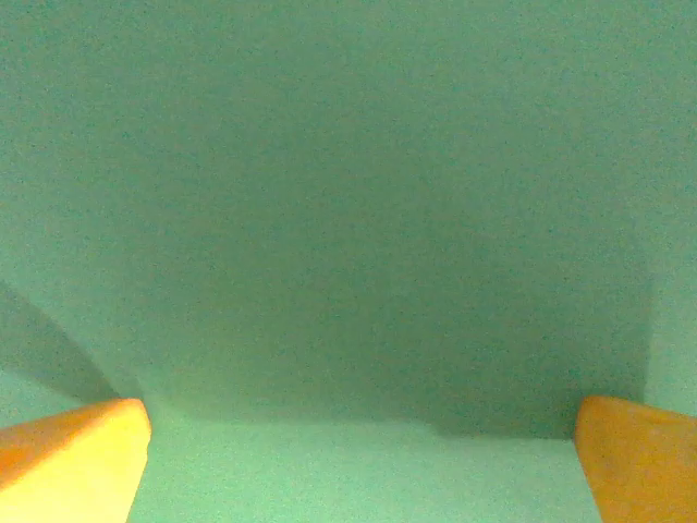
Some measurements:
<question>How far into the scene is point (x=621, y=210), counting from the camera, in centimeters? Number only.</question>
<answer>8.3</answer>
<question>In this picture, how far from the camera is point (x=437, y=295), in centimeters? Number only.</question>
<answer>8.8</answer>
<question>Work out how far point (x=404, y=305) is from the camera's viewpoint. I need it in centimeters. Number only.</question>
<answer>8.9</answer>
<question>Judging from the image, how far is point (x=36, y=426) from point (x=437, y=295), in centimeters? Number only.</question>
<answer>7.9</answer>
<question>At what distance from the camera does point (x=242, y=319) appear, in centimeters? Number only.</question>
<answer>9.0</answer>
